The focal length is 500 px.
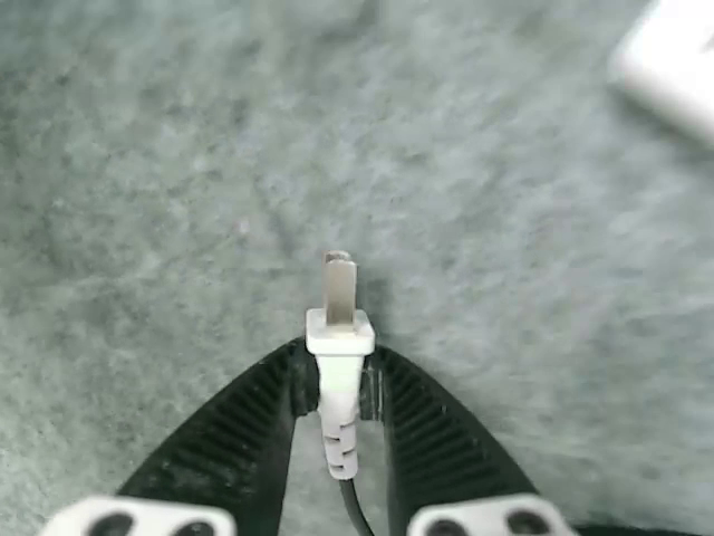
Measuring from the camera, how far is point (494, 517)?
0.074m

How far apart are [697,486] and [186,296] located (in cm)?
14.3

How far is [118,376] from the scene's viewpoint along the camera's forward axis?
16.5 centimetres

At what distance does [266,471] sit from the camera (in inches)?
3.59

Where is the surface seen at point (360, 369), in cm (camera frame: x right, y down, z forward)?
(-0.1, 2.4, 11.9)

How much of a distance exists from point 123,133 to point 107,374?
8.0 centimetres

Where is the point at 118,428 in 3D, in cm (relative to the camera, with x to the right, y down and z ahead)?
(-8.5, 5.5, 17.3)

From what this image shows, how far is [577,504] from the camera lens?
0.438 ft

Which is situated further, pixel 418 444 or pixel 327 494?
pixel 327 494

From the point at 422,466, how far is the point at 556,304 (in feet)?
0.170

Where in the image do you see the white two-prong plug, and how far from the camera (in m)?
[337,347], 0.116 m

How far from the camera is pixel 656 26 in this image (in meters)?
0.094

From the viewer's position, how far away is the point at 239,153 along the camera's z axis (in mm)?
128

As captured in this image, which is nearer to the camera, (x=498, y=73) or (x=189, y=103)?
(x=498, y=73)

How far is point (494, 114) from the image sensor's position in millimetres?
109

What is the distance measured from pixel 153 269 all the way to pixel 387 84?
0.086m

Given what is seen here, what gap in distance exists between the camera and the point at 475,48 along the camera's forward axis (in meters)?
0.106

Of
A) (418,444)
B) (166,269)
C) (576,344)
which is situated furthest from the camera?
(166,269)
